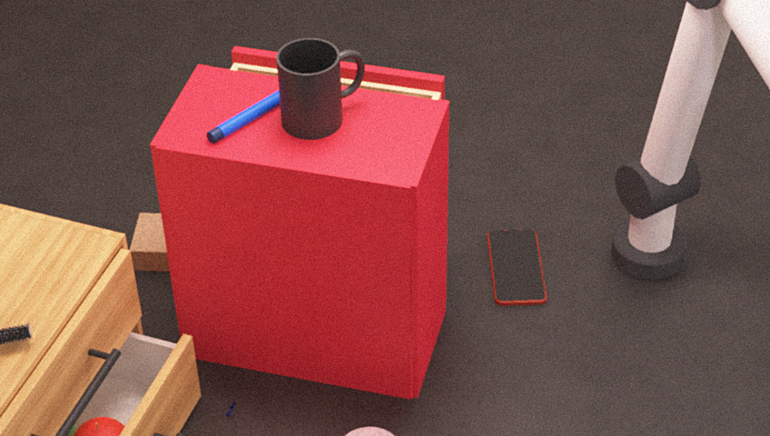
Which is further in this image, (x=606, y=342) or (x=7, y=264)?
(x=606, y=342)

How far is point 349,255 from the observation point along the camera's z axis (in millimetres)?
1759

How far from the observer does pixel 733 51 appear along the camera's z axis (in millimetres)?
2452

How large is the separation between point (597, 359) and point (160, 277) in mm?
612

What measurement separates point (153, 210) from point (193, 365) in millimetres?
396

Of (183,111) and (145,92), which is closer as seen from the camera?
(183,111)

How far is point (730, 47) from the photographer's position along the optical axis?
2.459 m

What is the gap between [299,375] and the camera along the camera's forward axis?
192.6 centimetres

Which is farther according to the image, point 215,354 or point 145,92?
point 145,92

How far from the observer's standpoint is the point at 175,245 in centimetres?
182.5

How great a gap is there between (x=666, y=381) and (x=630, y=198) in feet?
0.819

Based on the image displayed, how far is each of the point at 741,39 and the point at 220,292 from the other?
27.43 inches

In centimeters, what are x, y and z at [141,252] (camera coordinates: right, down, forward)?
(-33.7, 4.8, 206.2)

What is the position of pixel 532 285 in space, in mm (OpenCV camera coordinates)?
(201, 92, 2039)

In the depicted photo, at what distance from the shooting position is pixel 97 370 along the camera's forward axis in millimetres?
1745

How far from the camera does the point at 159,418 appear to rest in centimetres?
178.0

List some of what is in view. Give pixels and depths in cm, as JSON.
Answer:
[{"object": "marker", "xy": [243, 118], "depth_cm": 174.2}]

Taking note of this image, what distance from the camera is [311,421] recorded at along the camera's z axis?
6.151ft
